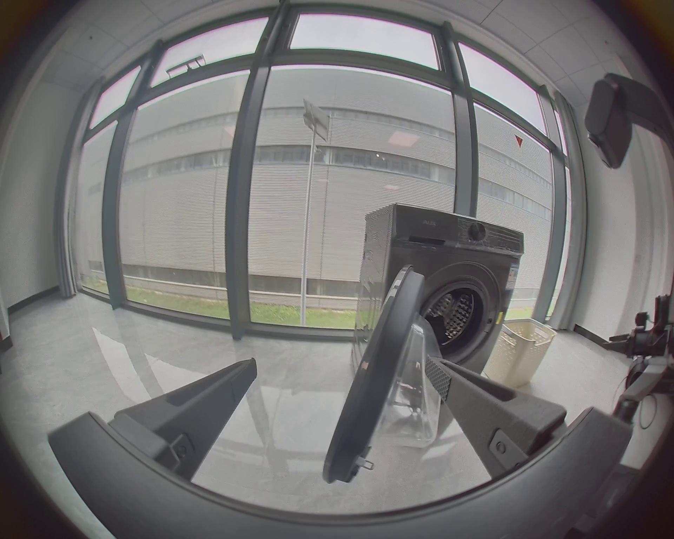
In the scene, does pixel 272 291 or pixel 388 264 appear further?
pixel 272 291

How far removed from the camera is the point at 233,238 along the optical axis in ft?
3.162

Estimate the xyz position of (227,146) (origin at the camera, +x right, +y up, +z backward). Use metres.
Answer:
(-0.739, 0.836, -0.986)

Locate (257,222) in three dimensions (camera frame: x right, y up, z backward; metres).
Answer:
(-0.511, 0.302, -1.109)

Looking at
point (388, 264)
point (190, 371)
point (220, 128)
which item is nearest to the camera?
point (388, 264)

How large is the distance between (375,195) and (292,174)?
1.784ft

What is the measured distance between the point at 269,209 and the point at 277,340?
0.877 meters

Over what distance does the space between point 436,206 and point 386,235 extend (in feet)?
2.861

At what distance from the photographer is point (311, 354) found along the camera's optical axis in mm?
1062

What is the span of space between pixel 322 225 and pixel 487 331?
1.043 meters

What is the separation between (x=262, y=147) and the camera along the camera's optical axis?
3.301ft

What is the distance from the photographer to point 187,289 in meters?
1.189

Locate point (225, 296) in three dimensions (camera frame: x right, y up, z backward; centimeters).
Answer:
(-81.3, -19.9, -120.6)

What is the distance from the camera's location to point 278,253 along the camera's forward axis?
116.0 cm

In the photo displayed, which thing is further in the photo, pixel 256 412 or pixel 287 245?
pixel 287 245

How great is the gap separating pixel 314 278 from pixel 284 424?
33.29 inches

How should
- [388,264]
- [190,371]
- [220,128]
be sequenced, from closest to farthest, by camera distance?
[388,264] < [190,371] < [220,128]

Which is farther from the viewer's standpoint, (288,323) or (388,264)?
(288,323)

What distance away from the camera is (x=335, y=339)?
1224 mm

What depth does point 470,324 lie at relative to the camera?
0.633 metres

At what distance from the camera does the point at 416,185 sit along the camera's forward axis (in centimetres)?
109.3

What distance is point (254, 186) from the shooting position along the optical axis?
1.057m

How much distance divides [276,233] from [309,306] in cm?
53.9
